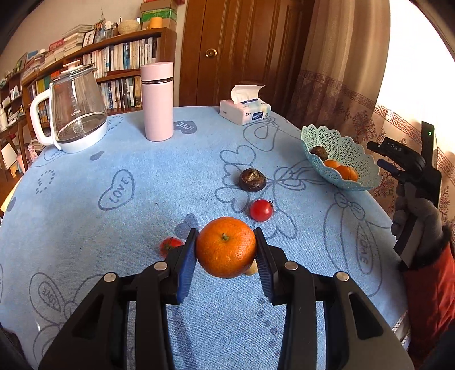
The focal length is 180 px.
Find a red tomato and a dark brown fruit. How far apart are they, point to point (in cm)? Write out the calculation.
Red tomato: at (261, 210), depth ≈ 21.6 cm
Dark brown fruit: at (252, 179), depth ≈ 25.6 cm
Offset across the image ≈ 4.1 cm
Depth offset = 25.6 - 21.6 = 4.0 cm
Straight-line distance = √(offset across the image² + depth offset²) = √(4.1² + 4.0²) = 5.7 cm
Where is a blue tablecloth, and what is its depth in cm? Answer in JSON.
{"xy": [119, 227], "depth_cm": 18.6}
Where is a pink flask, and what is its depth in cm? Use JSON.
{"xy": [157, 101], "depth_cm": 28.5}
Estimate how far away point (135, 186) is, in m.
0.241
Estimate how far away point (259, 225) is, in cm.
22.1
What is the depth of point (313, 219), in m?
0.237
